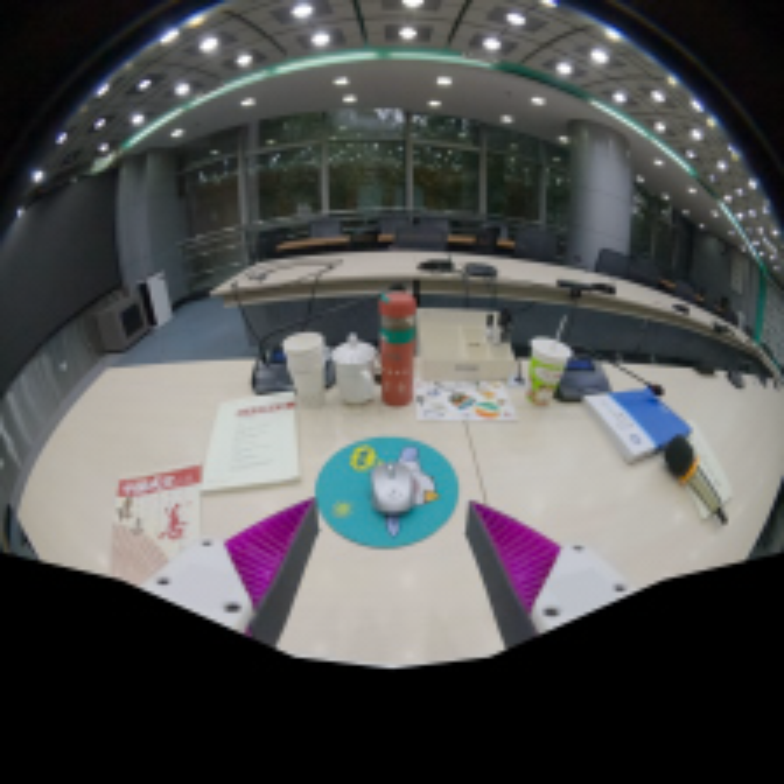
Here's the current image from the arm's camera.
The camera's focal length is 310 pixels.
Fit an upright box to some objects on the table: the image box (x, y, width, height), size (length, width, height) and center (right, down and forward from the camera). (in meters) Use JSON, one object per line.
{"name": "teal round mouse pad", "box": [315, 438, 143, 112], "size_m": [0.206, 0.206, 0.033], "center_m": [-0.007, 0.134, 0.451]}

